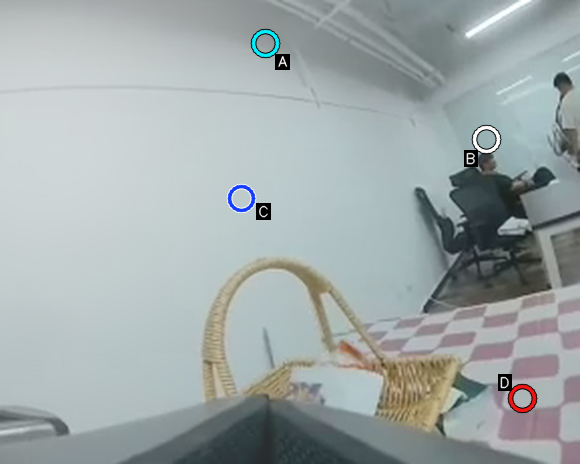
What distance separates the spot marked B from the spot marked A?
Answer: 3.91m
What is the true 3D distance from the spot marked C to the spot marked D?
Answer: 1.41m
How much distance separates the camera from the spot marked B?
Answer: 4.30m
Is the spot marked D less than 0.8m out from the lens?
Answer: Yep
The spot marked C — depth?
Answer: 1.56m
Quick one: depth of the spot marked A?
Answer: 2.21m
